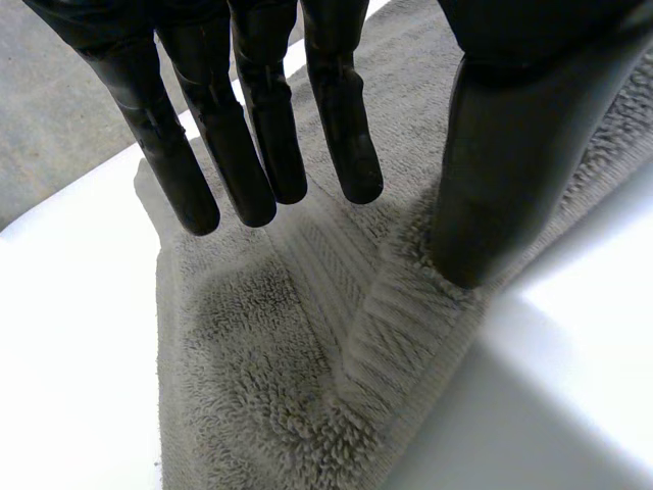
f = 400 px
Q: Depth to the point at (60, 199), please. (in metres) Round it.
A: About 0.55 metres
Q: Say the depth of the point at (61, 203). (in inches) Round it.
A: About 21 inches
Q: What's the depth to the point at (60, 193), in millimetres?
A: About 584 millimetres
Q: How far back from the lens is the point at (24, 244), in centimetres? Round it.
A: About 46 centimetres
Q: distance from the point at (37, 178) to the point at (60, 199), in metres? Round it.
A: About 0.08 metres
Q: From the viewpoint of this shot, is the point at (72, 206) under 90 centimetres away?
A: Yes
